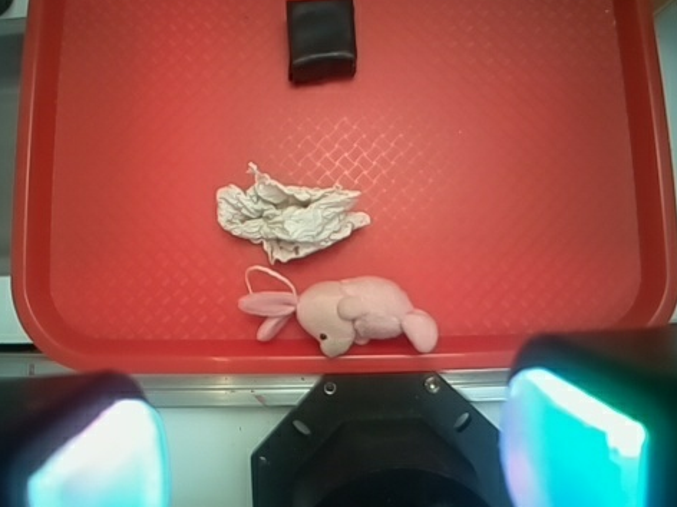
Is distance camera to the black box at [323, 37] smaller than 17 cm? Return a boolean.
False
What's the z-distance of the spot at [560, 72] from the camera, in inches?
11.8 in
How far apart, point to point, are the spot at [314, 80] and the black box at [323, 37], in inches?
1.1 in
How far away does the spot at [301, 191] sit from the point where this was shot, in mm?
278 mm
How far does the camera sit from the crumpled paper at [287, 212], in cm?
27.7 cm
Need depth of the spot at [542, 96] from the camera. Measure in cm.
29.9 cm
